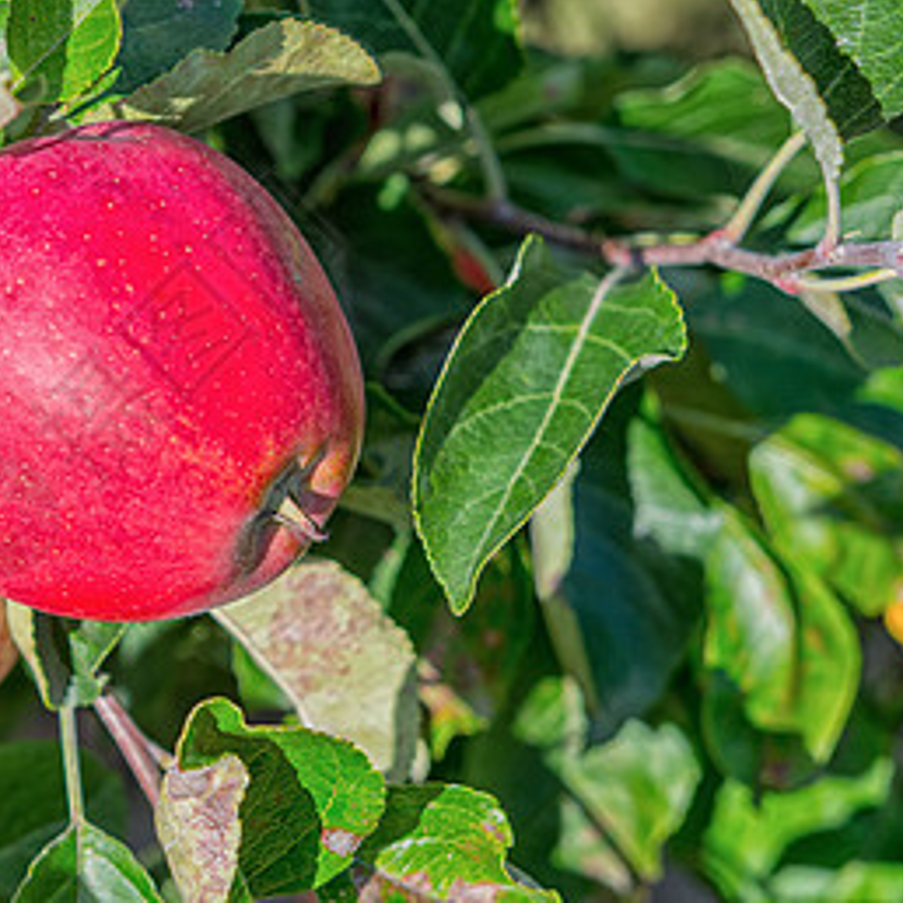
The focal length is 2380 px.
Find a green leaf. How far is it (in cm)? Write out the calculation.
Location: (526, 404)
Edge pixels: (428, 554), (614, 271)
Apparent size = sqrt((614 - 428)^2 + (554 - 271)^2) = 339 px
Real size ≈ 5.4 cm
Depth = focal length * real size / apparent size = 2380 * 5.4 / 339 = 37.9 cm
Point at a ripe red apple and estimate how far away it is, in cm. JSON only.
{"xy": [106, 376], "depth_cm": 33.3}
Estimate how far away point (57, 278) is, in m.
0.34
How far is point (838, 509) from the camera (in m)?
0.51
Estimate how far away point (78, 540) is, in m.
0.34
